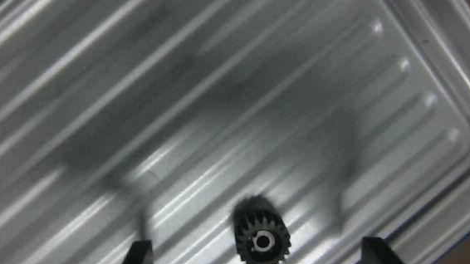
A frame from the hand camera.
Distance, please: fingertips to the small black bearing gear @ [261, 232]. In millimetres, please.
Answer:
17 millimetres
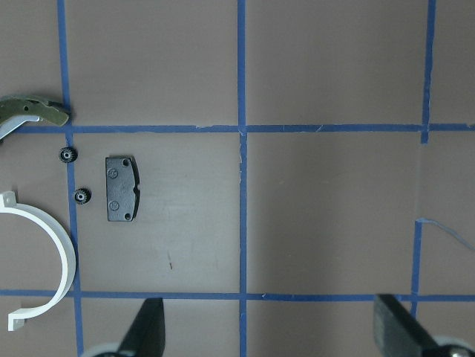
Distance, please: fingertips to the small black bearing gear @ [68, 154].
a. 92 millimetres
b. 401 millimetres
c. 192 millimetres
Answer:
b
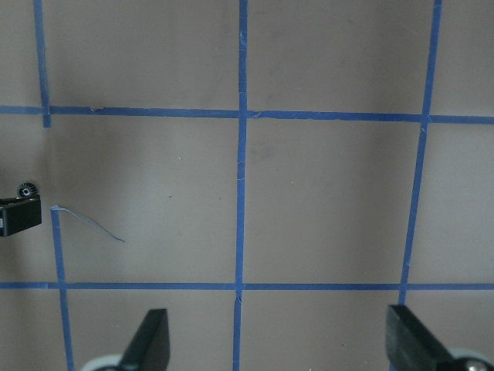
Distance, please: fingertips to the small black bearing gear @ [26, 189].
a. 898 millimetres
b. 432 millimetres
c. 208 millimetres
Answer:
b
